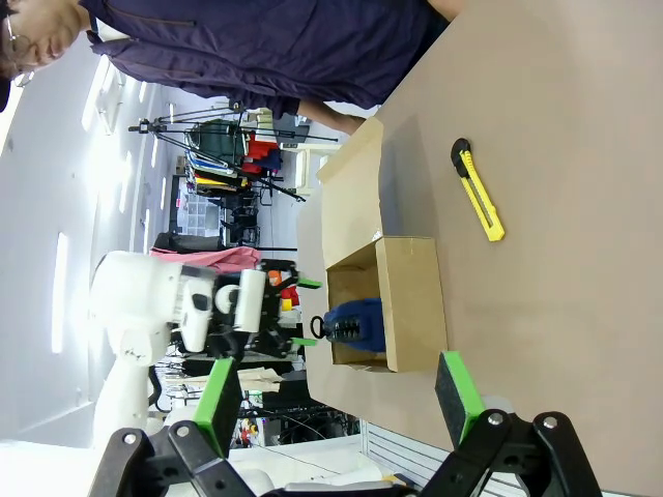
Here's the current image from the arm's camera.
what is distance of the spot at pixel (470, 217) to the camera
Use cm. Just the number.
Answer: 45.0
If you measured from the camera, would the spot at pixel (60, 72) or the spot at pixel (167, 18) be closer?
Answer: spot at pixel (167, 18)
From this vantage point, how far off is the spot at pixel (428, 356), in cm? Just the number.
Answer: 47.7
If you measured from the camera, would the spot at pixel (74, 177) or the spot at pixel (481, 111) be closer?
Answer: spot at pixel (481, 111)
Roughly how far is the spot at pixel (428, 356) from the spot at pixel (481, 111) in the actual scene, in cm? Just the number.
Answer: 32.4
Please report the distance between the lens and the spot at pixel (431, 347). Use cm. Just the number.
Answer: 48.2
